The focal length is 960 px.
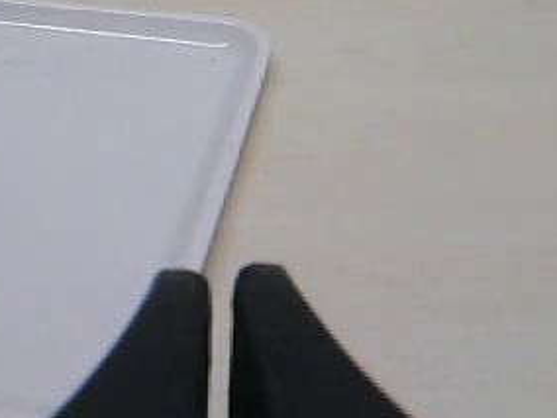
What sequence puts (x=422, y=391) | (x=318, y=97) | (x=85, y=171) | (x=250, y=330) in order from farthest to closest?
(x=318, y=97)
(x=85, y=171)
(x=422, y=391)
(x=250, y=330)

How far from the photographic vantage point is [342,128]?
1.481 ft

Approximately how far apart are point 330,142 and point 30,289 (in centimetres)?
15.3

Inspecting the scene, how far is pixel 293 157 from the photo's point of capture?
434 millimetres

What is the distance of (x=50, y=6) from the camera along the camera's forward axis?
514 millimetres

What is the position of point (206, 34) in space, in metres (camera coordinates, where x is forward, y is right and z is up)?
(0.503, -0.037, 0.092)

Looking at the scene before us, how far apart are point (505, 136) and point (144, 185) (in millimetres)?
166

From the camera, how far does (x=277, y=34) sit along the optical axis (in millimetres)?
516

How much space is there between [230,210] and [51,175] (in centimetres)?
8.1

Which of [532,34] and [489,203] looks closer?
[489,203]

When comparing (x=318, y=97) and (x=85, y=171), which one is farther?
(x=318, y=97)

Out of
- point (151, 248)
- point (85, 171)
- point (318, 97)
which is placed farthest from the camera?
point (318, 97)

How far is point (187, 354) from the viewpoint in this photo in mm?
93

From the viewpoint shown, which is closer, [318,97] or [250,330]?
[250,330]

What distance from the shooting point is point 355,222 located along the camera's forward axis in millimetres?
403

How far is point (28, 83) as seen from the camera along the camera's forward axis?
471 mm

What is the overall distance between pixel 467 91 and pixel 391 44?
0.05 m

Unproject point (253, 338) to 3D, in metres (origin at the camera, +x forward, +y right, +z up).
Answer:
(0.097, -0.003, -0.013)

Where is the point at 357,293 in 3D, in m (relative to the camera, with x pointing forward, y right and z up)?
(0.373, 0.029, -0.031)

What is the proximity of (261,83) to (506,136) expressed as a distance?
0.12 meters

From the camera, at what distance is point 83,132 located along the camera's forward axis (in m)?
0.44

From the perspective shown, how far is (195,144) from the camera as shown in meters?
0.44

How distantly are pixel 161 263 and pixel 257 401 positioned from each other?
292 mm
